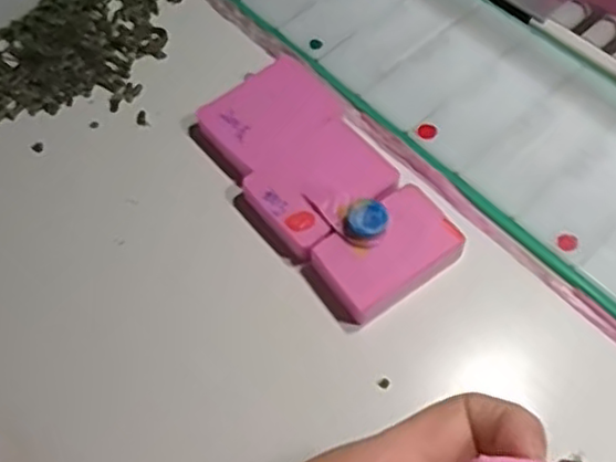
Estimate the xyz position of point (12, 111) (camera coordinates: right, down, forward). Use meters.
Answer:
(-0.182, -0.074, 0.439)

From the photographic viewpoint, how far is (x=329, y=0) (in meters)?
0.468

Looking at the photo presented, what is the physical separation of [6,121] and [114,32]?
0.091m

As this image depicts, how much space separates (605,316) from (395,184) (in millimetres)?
120

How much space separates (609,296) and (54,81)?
34.0cm

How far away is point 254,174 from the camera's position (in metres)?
0.394

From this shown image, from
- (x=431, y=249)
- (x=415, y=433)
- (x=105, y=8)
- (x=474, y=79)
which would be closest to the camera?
(x=415, y=433)

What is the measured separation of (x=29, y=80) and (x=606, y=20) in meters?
0.371

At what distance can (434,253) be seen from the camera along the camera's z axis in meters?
0.364

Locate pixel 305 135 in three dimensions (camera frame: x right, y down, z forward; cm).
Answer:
(-0.1, -5.4, 40.6)

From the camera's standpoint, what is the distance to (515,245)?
15.27 inches

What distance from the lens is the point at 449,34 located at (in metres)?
0.450

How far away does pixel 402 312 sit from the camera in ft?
2.108

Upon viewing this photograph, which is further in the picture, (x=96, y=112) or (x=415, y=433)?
(x=96, y=112)

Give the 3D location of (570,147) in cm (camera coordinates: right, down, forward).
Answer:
(14.5, -4.7, 40.5)

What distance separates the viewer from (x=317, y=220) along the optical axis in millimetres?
378

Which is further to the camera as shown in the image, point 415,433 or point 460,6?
point 460,6

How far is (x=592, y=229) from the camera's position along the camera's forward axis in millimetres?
381

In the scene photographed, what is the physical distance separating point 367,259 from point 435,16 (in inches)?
7.19

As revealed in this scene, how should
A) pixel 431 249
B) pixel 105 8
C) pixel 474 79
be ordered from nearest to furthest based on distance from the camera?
1. pixel 431 249
2. pixel 474 79
3. pixel 105 8

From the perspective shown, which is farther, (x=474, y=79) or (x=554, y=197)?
(x=474, y=79)

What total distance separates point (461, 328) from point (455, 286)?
37 millimetres

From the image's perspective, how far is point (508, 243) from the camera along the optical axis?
0.389 metres
